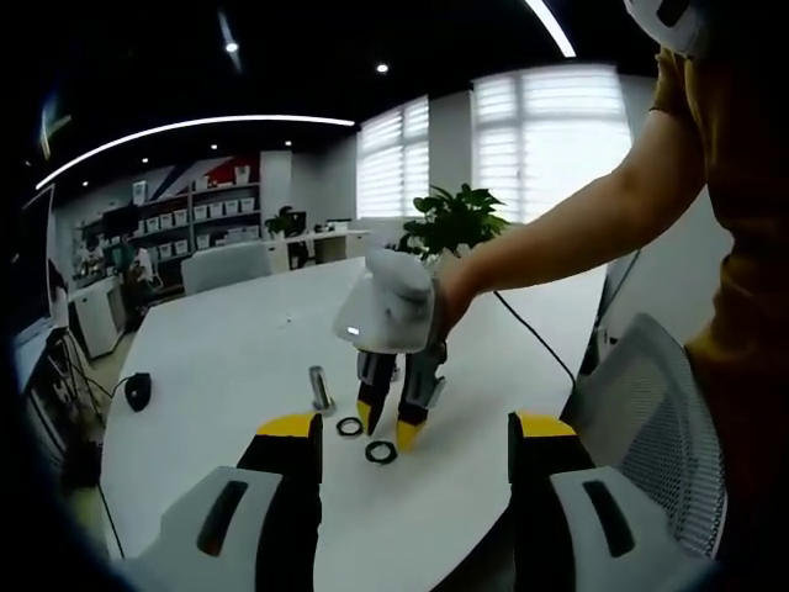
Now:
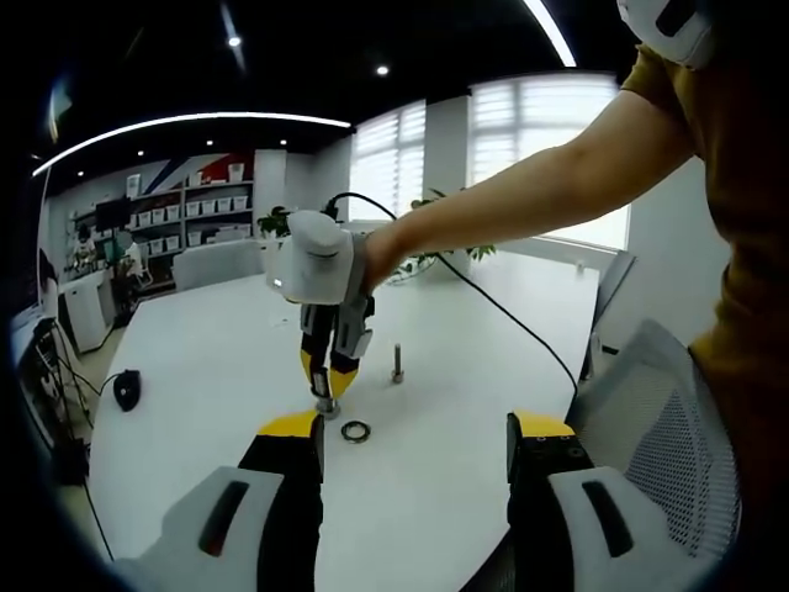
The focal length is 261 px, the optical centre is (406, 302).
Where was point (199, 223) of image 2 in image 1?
[207, 227]
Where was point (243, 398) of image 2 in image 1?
[249, 397]
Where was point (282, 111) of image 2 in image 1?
[285, 113]
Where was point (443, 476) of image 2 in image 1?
[432, 471]
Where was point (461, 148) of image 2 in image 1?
[465, 142]
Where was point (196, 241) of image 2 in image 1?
[205, 244]
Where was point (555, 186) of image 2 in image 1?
moved
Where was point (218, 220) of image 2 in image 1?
[226, 222]
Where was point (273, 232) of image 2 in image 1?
[280, 233]
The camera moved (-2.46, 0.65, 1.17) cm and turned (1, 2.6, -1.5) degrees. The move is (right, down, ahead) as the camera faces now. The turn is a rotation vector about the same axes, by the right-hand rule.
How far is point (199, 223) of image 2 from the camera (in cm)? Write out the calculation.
In image 1: (207, 227)
Lens distortion: too large to triangulate
Estimated depth ~ 340.6 cm
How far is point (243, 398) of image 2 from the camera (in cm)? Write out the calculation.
In image 1: (249, 397)
Lens distortion: too large to triangulate
Estimated depth ~ 30.3 cm
